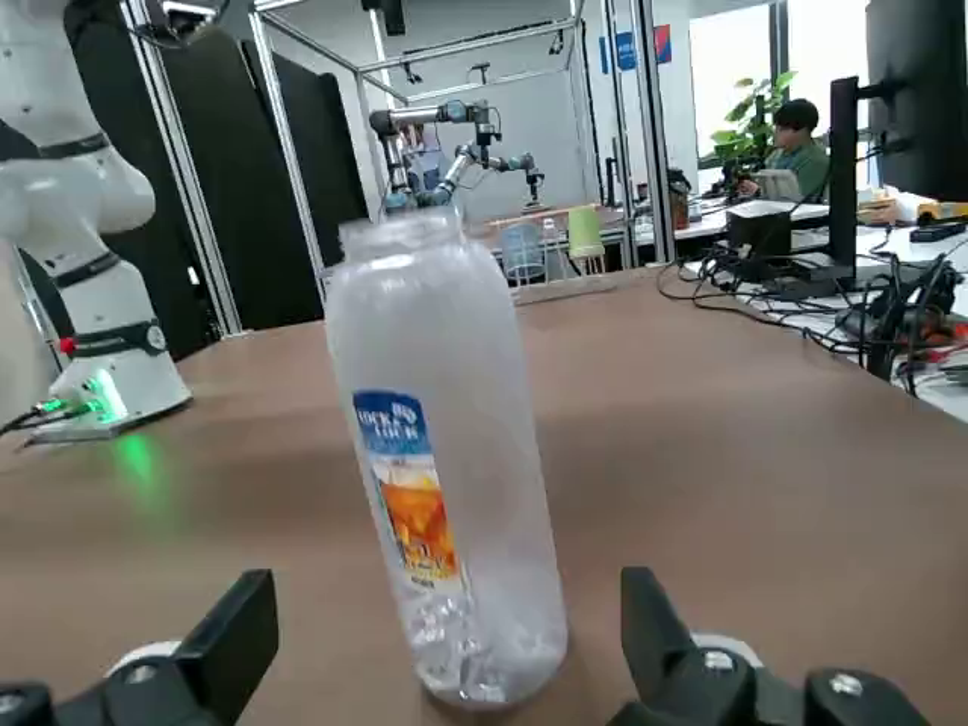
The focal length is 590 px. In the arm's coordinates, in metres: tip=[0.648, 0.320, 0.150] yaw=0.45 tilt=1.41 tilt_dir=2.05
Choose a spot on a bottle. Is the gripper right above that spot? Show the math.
Bottle: pixel (421, 324)
Where the gripper would land: below the image
Gap right in the image: about -0.013 m
Gap up in the image: about 0.112 m
Image right, in the arm's axes = (cos(yaw), sin(yaw)) = (cos(0.45), sin(0.45)) = (0.900, 0.435)
Image up, in the arm's axes = (-sin(yaw), cos(yaw)) = (-0.435, 0.900)
Move = gap right * image right + gap up * image up = -0.013 * (0.900, 0.435) + 0.112 * (-0.435, 0.900) = (-0.060, 0.095) m
New position = tip + move = (0.648, 0.320) + (-0.060, 0.095) = (0.588, 0.415) m
Length of the move = sqrt((-0.060)^2 + 0.095^2) = 0.112 m
Lined up (within 0.02 m)? 0.112 >= 0.02, so no
